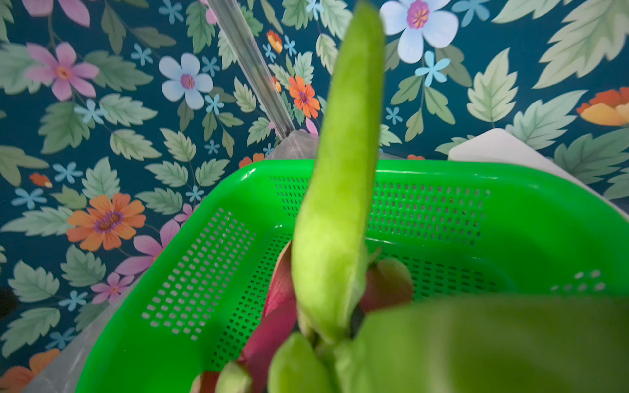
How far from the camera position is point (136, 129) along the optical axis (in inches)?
14.80

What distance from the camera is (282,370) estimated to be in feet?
0.206

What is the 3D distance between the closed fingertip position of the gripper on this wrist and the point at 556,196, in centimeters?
17.9

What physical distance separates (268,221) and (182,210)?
0.262 metres

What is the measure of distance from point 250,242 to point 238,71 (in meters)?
0.348

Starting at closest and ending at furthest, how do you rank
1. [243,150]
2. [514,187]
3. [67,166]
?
[514,187]
[67,166]
[243,150]

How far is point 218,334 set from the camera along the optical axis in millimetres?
262

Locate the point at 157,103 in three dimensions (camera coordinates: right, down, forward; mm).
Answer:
(-295, -143, 386)

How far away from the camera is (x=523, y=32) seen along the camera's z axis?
19.3 centimetres

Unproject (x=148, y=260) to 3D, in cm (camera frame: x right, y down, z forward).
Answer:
(-36.1, 13.2, 44.9)

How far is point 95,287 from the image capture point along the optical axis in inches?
15.78

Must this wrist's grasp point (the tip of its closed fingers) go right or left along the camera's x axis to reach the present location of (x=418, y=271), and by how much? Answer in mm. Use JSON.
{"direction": "right", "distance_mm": 101}

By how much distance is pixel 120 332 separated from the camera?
0.196 meters

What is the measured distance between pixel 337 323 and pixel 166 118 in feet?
1.549

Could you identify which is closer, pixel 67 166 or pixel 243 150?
pixel 67 166

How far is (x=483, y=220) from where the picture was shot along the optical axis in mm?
202

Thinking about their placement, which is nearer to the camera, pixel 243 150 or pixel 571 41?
pixel 571 41

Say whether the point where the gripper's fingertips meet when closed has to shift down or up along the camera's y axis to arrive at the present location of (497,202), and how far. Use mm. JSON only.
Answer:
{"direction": "up", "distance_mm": 41}

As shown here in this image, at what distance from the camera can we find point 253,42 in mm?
429

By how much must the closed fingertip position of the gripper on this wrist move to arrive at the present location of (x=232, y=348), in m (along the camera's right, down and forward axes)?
(-0.105, 0.116, 0.153)

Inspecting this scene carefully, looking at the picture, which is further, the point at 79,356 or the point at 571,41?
the point at 79,356

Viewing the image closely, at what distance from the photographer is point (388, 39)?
26.7 centimetres

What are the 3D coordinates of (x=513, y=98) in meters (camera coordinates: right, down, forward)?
(0.196, -0.090, 0.228)

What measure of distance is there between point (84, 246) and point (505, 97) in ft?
2.111

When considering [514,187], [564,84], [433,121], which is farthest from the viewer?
[433,121]

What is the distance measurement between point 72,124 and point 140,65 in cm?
12.7

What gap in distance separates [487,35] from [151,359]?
433 millimetres
